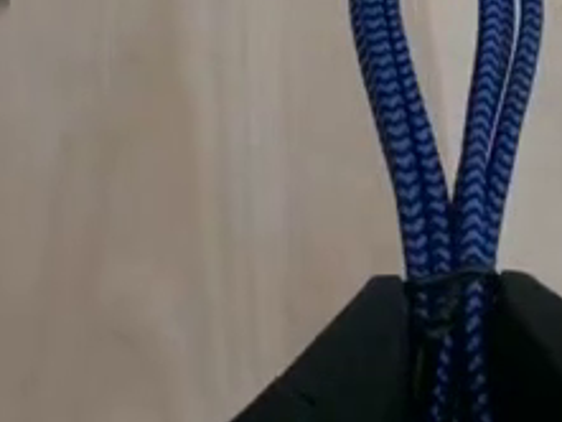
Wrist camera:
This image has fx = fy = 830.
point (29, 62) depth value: 0.227 metres
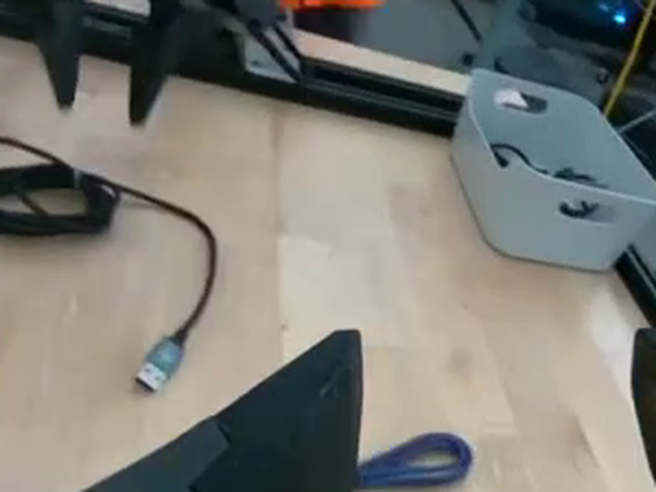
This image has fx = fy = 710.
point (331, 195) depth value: 0.557 metres
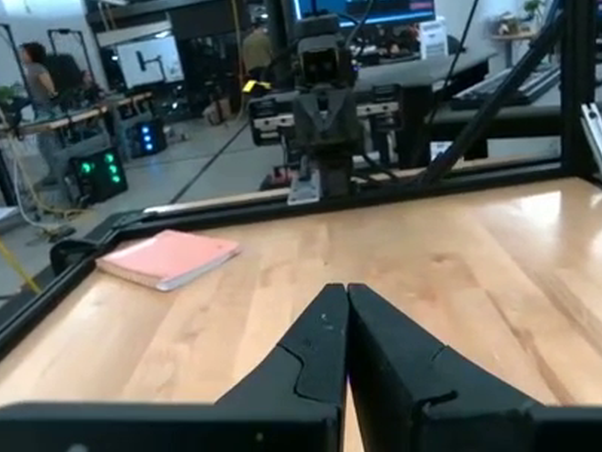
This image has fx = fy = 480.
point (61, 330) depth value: 0.527 metres
